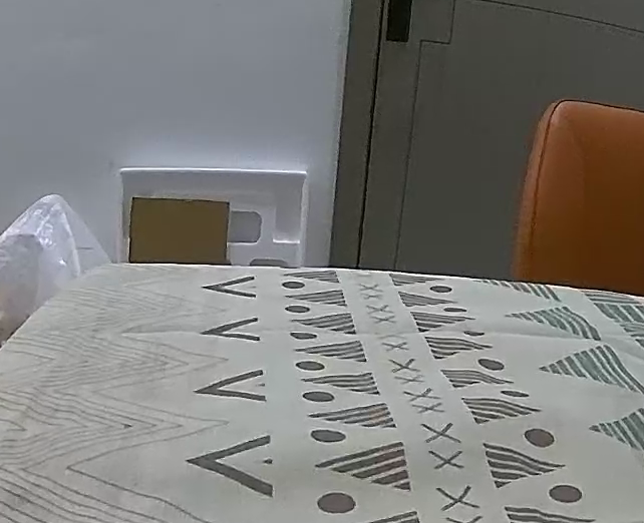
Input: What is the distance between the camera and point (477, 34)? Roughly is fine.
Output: I'd estimate 174 centimetres.
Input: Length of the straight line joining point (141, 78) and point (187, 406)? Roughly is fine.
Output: Roughly 147 centimetres.
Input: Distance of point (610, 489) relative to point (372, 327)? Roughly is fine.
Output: Approximately 22 centimetres.
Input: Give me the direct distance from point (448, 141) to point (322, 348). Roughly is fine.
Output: Estimated: 140 centimetres.
